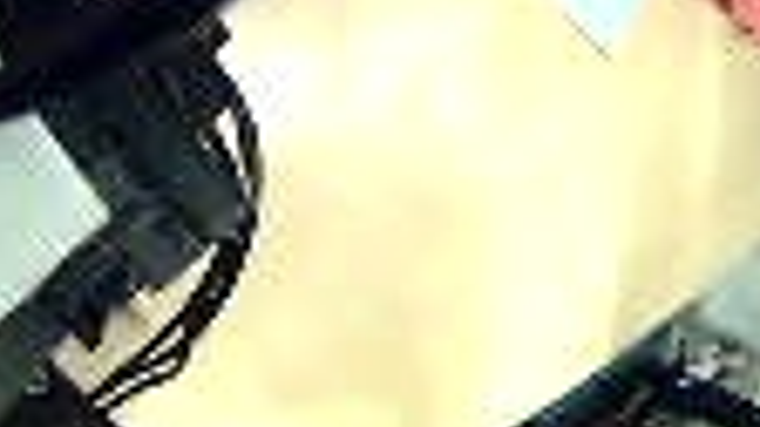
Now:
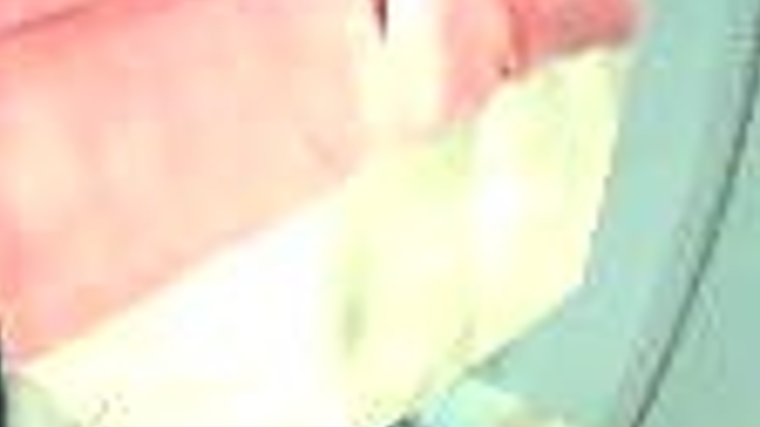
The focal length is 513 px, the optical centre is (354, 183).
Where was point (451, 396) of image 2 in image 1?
out of view
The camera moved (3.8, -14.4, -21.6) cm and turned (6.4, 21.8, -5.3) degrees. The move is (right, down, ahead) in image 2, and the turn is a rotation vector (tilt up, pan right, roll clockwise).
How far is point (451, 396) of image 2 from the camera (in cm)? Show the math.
Match in image 1: out of view, so can't triangulate
Depth ≈ 58.4 cm
